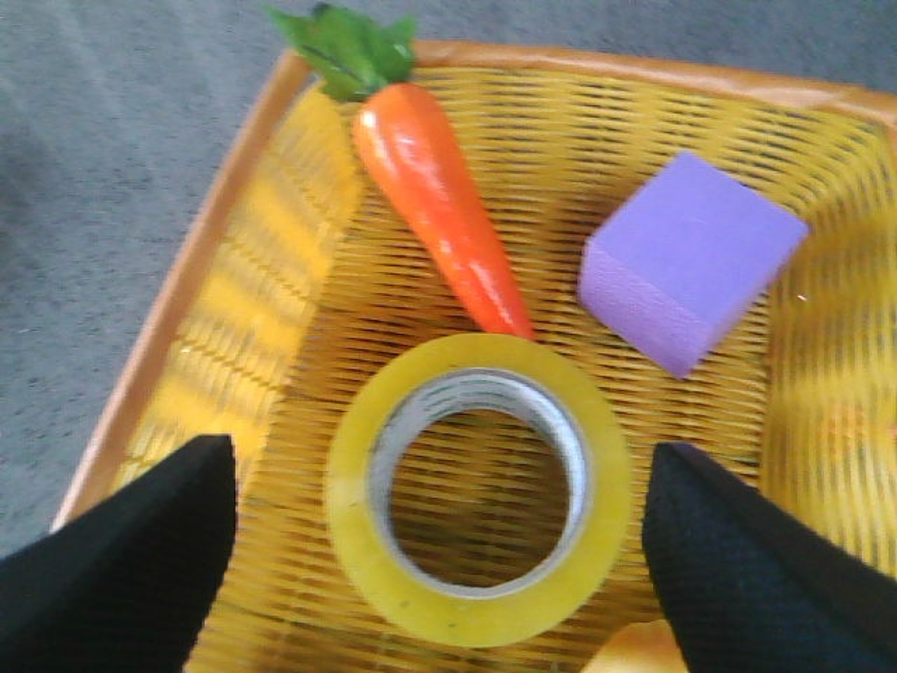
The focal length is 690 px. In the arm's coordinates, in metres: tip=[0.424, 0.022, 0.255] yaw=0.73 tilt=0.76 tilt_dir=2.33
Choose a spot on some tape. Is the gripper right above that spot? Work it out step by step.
Tape: pixel (463, 372)
Spot straight below the gripper: (474, 569)
Gap right in the image ~ -0.002 m
Gap up in the image ~ 0.070 m
Image right, in the arm's axes = (cos(yaw), sin(yaw)) = (cos(0.73), sin(0.73)) = (0.745, 0.667)
Image up, in the arm's axes = (-sin(yaw), cos(yaw)) = (-0.667, 0.745)
Move = gap right * image right + gap up * image up = -0.002 * (0.745, 0.667) + 0.070 * (-0.667, 0.745) = (-0.048, 0.051) m
Target = tip + move = (0.424, 0.022) + (-0.048, 0.051) = (0.376, 0.073) m
Length of the move = sqrt((-0.048)**2 + 0.051**2) = 0.070 m
Lined up (within 0.02 m)? 0.070 >= 0.02, so no
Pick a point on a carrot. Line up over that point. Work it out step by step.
Carrot: pixel (407, 143)
Spot straight below the gripper: (474, 569)
Gap right in the image ~ -0.024 m
Gap up in the image ~ 0.174 m
Image right, in the arm's axes = (cos(yaw), sin(yaw)) = (cos(0.73), sin(0.73)) = (0.745, 0.667)
Image up, in the arm's axes = (-sin(yaw), cos(yaw)) = (-0.667, 0.745)
Move = gap right * image right + gap up * image up = -0.024 * (0.745, 0.667) + 0.174 * (-0.667, 0.745) = (-0.134, 0.114) m
Target = tip + move = (0.424, 0.022) + (-0.134, 0.114) = (0.290, 0.136) m
Length of the move = sqrt((-0.134)**2 + 0.114**2) = 0.176 m
Already lined up (within 0.02 m)? 0.176 >= 0.02, so no
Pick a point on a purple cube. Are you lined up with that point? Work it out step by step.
Purple cube: pixel (677, 265)
Spot straight below the gripper: (474, 569)
Gap right in the image ~ 0.081 m
Gap up in the image ~ 0.104 m
Image right, in the arm's axes = (cos(yaw), sin(yaw)) = (cos(0.73), sin(0.73)) = (0.745, 0.667)
Image up, in the arm's axes = (-sin(yaw), cos(yaw)) = (-0.667, 0.745)
Move = gap right * image right + gap up * image up = 0.081 * (0.745, 0.667) + 0.104 * (-0.667, 0.745) = (-0.009, 0.132) m
Target = tip + move = (0.424, 0.022) + (-0.009, 0.132) = (0.415, 0.154) m
Length of the move = sqrt((-0.009)**2 + 0.132**2) = 0.132 m
Lined up (within 0.02 m)? 0.132 >= 0.02, so no
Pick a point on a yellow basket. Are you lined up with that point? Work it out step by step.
Yellow basket: pixel (300, 286)
Spot straight below the gripper: (474, 569)
Gap right in the image ~ -0.077 m
Gap up in the image ~ 0.125 m
Image right, in the arm's axes = (cos(yaw), sin(yaw)) = (cos(0.73), sin(0.73)) = (0.745, 0.667)
Image up, in the arm's axes = (-sin(yaw), cos(yaw)) = (-0.667, 0.745)
Move = gap right * image right + gap up * image up = -0.077 * (0.745, 0.667) + 0.125 * (-0.667, 0.745) = (-0.141, 0.042) m
Target = tip + move = (0.424, 0.022) + (-0.141, 0.042) = (0.283, 0.064) m
Length of the move = sqrt((-0.141)**2 + 0.042**2) = 0.147 m
Lined up (within 0.02 m)? 0.147 >= 0.02, so no
